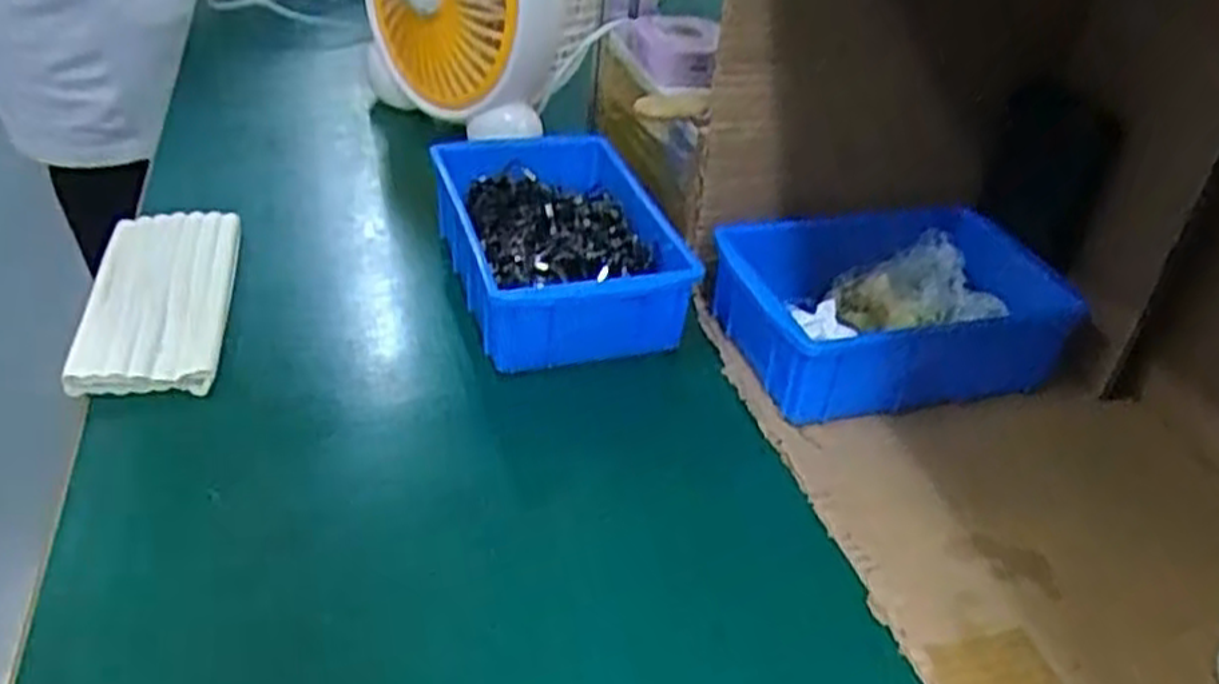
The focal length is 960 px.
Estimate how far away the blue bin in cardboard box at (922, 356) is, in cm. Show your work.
Edge pixels: (724, 331), (1083, 300)
Physical size ≈ 22.9 cm
Size in pixels = √((1083 − 724)² + (331 − 300)²) = 360 px
Depth = focal length × physical size ÷ size in pixels = 960 × 22.9 ÷ 360 = 61.1 cm
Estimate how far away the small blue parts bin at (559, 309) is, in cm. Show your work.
Edge pixels: (451, 263), (701, 263)
Physical size ≈ 16.7 cm
Size in pixels = 701 − 451 = 250 px
Depth = focal length × physical size ÷ size in pixels = 960 × 16.7 ÷ 250 = 64.1 cm
